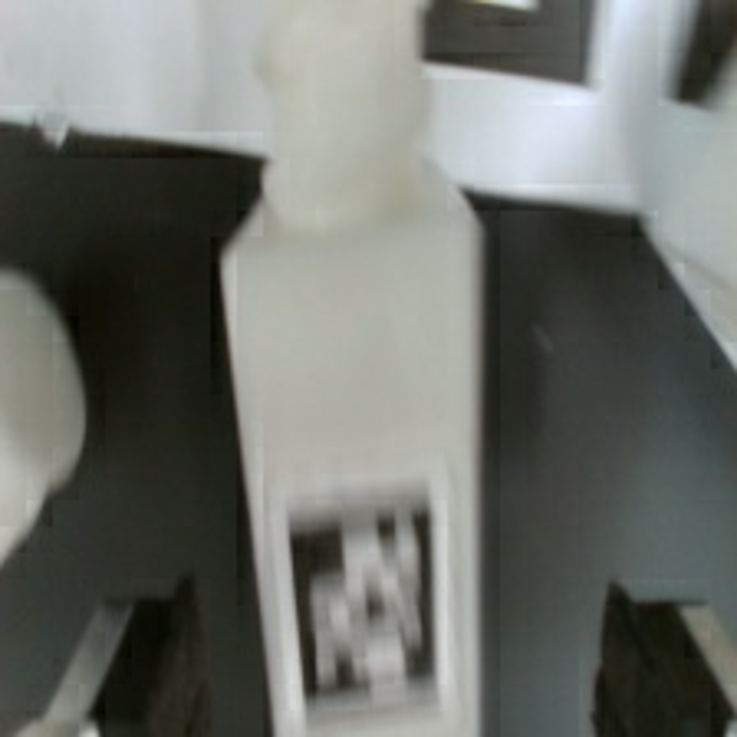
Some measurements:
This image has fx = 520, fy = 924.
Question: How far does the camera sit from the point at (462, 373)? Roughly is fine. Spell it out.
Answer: seventy-one millimetres

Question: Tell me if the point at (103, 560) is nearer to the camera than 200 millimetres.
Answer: yes

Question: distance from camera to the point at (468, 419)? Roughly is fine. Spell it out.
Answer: seventy-three millimetres

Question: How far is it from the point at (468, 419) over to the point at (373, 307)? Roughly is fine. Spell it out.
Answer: sixteen millimetres

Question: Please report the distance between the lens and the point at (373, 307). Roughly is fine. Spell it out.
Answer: sixty-eight millimetres

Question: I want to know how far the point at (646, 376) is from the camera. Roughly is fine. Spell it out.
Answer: one hundred one millimetres

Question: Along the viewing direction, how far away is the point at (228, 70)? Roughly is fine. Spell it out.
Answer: eighty-seven millimetres

